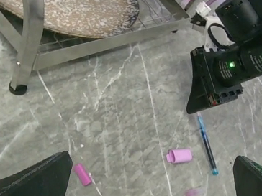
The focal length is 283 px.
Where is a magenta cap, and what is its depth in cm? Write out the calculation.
Position in the image: (83, 175)
Opposite edges: (76, 165), (88, 184)
Size in the image = √((88 − 76)² + (184 − 165)²) = 22 px
True size ≈ 3.2 cm
Depth = focal length × true size ÷ size in the image = 283 × 3.2 ÷ 22 = 41.2 cm
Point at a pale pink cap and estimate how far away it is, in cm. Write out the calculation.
Position in the image: (180, 156)
Opposite edges: (166, 157), (191, 155)
Size in the image = √((191 − 166)² + (157 − 155)²) = 25 px
True size ≈ 4.5 cm
Depth = focal length × true size ÷ size in the image = 283 × 4.5 ÷ 25 = 50.9 cm
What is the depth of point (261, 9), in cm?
36.1
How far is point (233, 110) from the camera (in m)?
0.65
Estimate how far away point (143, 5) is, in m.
0.64
